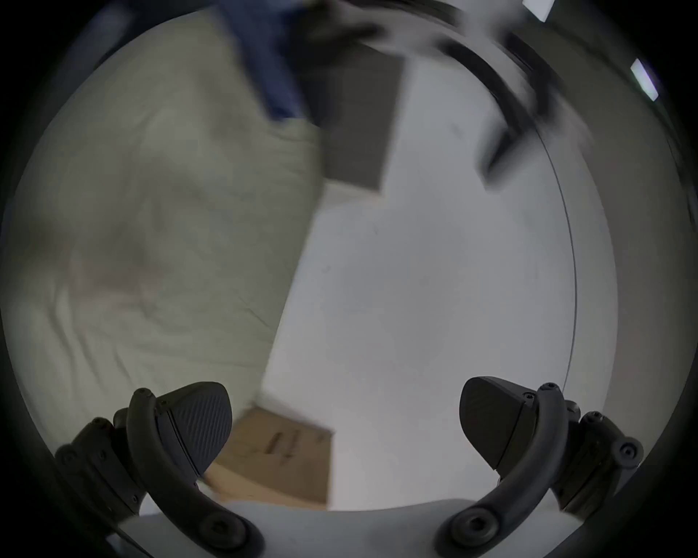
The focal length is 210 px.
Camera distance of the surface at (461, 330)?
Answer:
Estimated at 122.7 centimeters.
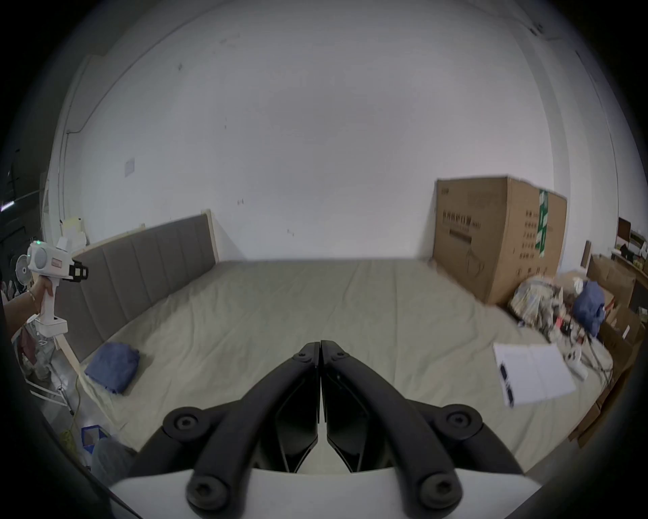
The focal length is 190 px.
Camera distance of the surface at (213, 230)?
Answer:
Estimated at 124.5 centimeters.
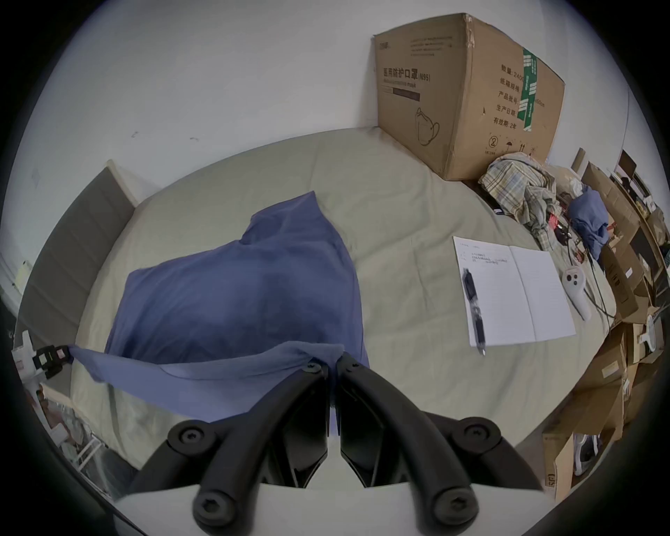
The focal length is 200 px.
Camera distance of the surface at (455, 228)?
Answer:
Estimated at 36.4 centimeters.
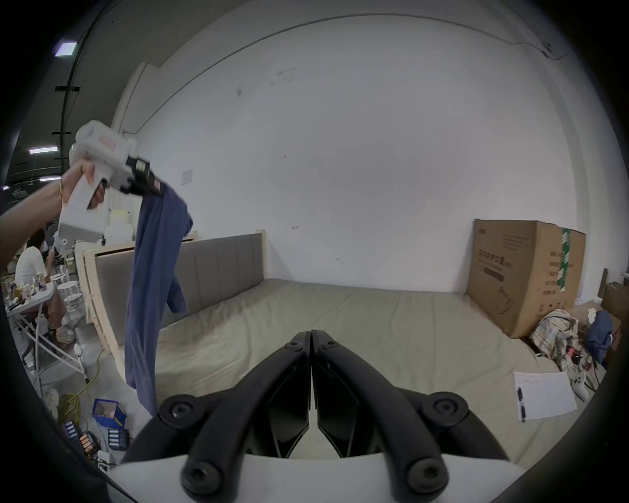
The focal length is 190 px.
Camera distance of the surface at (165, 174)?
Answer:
Estimated at 194.9 centimeters.
